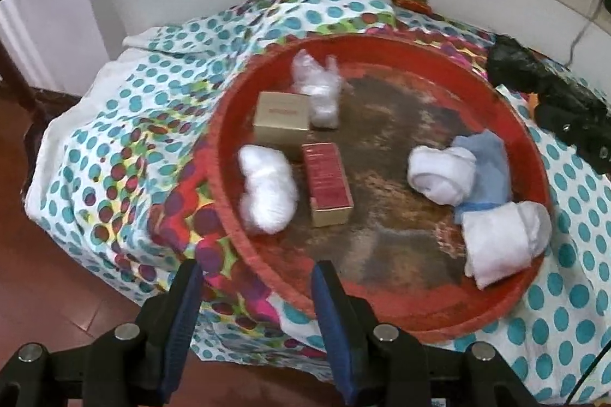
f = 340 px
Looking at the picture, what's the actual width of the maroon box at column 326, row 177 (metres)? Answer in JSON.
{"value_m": 0.031}
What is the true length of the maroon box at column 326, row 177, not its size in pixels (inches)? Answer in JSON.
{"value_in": 2.7}
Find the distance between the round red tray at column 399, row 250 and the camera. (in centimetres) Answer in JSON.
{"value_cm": 25.1}
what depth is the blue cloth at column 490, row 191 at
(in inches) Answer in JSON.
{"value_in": 9.5}
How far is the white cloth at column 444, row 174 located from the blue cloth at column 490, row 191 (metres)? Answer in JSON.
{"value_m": 0.057}
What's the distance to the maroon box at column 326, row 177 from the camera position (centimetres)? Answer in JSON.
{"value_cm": 25.9}
